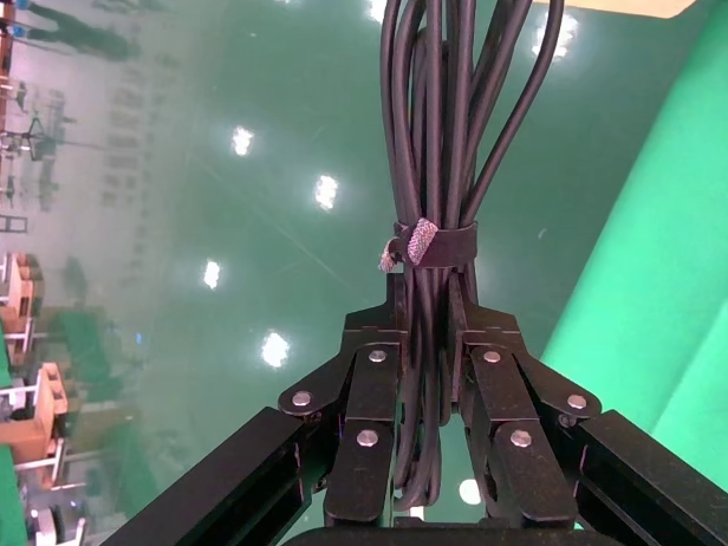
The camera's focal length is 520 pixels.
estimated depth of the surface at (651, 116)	16.6 inches
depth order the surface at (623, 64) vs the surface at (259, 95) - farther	The surface at (259, 95)
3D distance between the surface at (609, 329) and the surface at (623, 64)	9.3 inches
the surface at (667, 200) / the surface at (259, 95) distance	28.3 inches
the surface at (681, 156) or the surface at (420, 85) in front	The surface at (420, 85)
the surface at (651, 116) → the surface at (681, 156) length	1.7 inches
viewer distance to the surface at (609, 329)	17.8 inches
